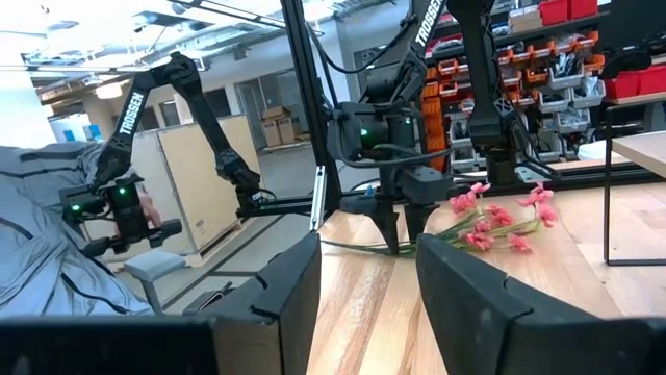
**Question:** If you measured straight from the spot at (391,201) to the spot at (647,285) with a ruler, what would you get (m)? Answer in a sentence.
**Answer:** They're about 0.29 meters apart.

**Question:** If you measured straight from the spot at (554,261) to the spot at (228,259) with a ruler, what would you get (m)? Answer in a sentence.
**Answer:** They're about 2.68 meters apart.

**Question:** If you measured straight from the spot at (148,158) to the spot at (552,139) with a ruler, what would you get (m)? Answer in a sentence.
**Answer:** They're about 2.80 meters apart.

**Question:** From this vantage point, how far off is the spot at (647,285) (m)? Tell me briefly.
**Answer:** Around 0.34 meters.

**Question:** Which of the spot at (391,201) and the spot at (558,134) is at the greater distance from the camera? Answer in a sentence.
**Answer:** My answer is the spot at (558,134).

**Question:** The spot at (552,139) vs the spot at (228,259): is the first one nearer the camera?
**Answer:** Yes.

